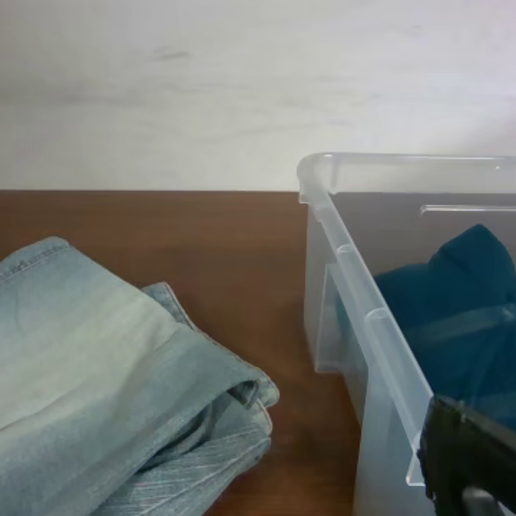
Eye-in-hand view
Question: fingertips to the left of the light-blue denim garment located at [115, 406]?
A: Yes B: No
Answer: B

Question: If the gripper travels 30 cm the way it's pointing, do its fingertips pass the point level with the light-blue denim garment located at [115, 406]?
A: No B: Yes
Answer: B

